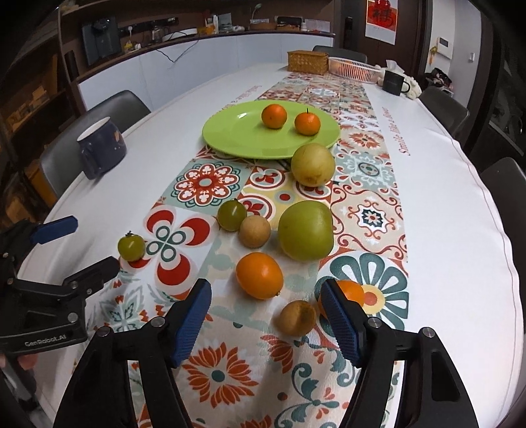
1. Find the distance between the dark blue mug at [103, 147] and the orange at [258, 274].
0.343 m.
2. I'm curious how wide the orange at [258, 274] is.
0.031 m.
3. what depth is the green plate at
0.307 m.
